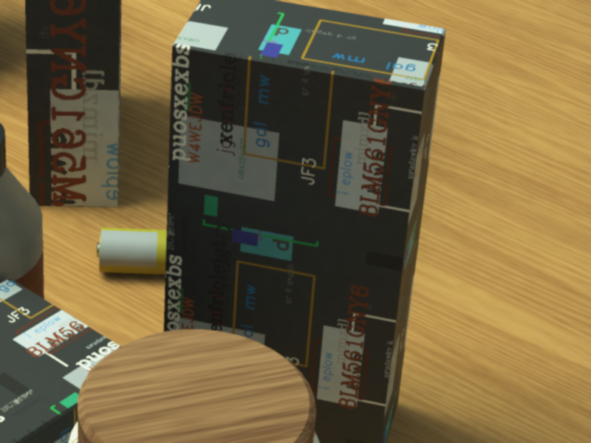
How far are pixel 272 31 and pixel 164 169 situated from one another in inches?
9.18

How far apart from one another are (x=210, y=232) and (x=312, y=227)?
0.118ft

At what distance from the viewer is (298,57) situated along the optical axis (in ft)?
1.851

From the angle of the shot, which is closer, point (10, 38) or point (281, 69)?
point (281, 69)

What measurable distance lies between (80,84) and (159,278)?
0.284 ft

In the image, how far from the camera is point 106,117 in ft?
2.451

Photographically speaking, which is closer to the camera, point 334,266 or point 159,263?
point 334,266

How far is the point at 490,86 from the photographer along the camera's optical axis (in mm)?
882

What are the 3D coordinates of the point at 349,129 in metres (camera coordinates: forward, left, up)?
(0.568, -0.017, 0.029)

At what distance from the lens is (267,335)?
622mm

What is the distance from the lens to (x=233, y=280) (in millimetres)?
612

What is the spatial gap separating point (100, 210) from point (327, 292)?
193 mm

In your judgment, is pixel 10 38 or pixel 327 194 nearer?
pixel 327 194

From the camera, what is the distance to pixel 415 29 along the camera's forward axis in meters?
0.585

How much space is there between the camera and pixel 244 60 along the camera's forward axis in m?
0.563

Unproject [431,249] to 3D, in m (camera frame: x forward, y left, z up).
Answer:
(0.764, -0.058, -0.012)

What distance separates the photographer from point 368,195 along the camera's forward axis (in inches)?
22.85

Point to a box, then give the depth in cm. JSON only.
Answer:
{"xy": [302, 193], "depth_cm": 58.6}
